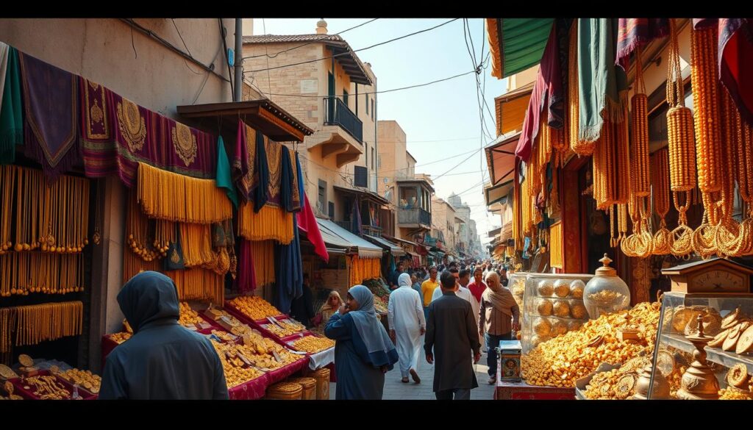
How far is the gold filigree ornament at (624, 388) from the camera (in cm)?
419.5
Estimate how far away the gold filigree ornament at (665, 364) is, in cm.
351.0
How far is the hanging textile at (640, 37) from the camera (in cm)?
284.8
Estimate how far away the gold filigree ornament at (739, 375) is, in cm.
288.9
